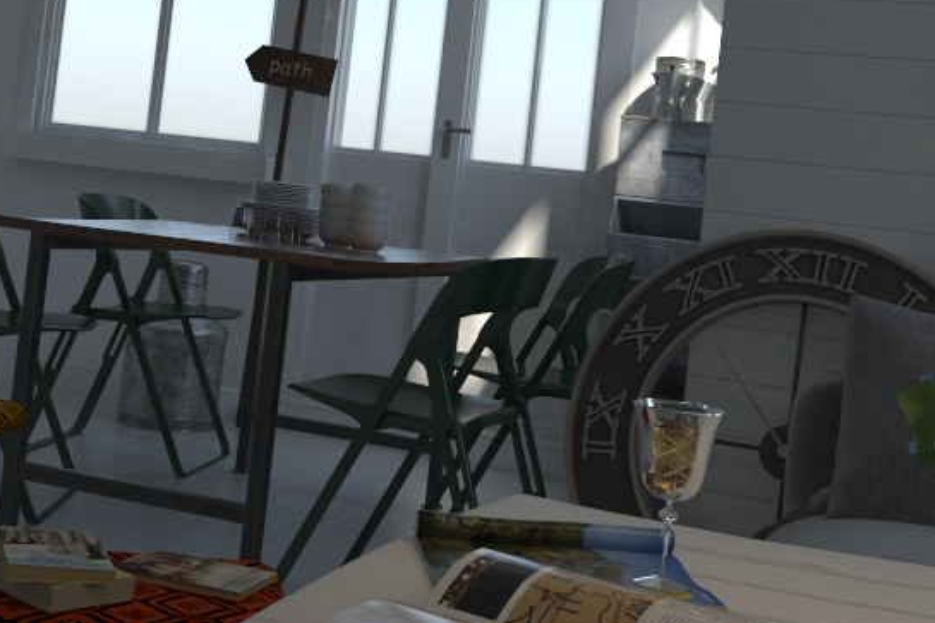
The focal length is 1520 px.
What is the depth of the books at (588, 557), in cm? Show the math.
Opposite edges: (417, 512), (722, 604)
True size ~ 34.7 cm
Size in pixels = sqrt((722 - 417)**2 + (604 - 512)**2) = 319 px
Distance = focal length * true size / size in pixels = 1520 * 34.7 / 319 = 165.3 cm
